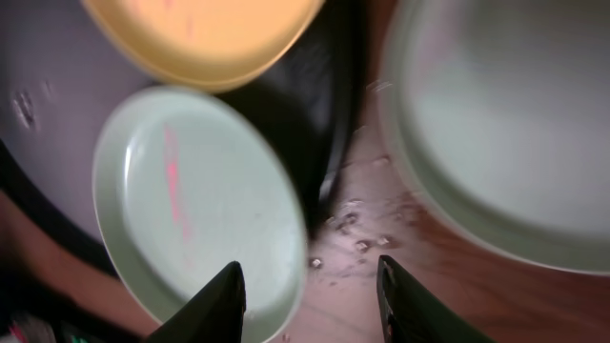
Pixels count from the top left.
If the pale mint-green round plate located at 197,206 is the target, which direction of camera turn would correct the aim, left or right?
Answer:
left
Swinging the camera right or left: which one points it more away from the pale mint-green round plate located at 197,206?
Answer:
right
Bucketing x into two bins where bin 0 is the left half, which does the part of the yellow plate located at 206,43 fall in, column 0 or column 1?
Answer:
column 0
